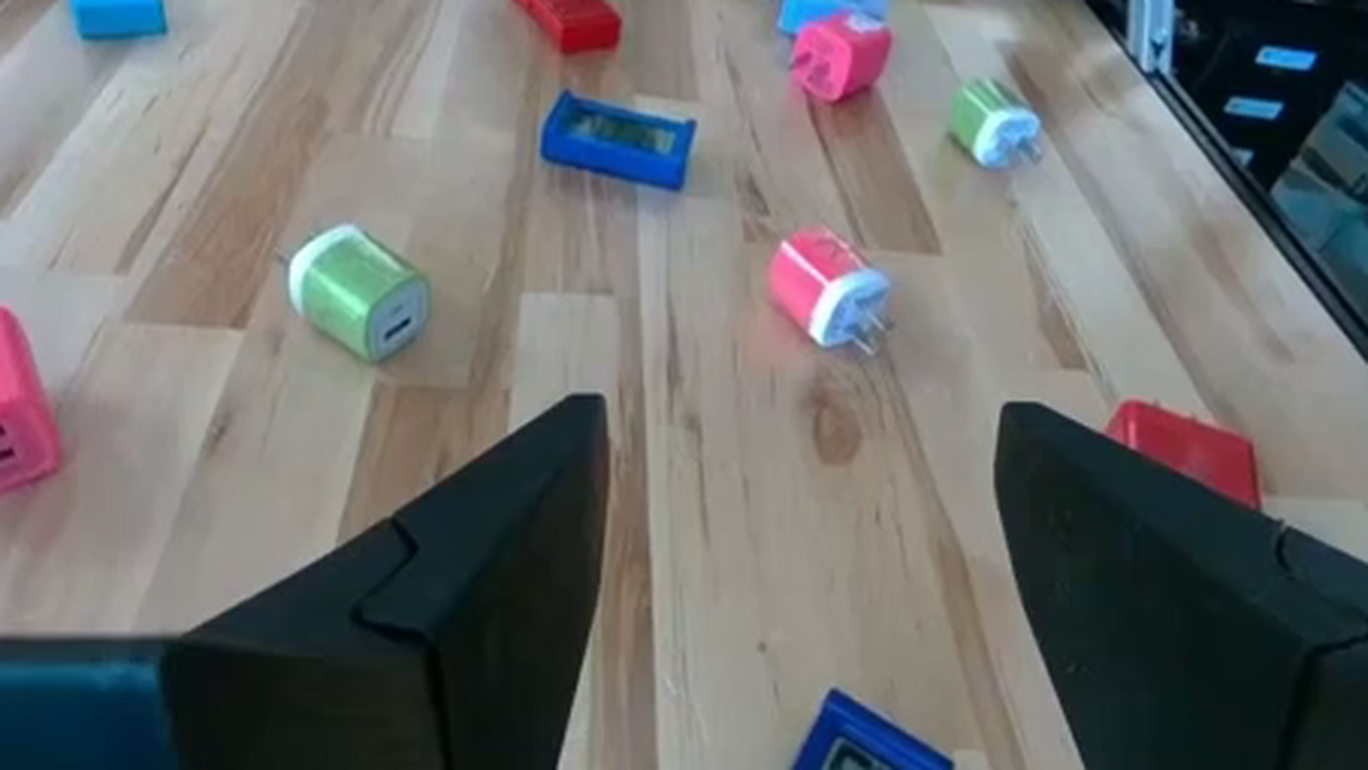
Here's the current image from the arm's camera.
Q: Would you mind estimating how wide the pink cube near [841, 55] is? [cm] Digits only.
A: 5.4
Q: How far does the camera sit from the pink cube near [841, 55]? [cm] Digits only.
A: 49.1
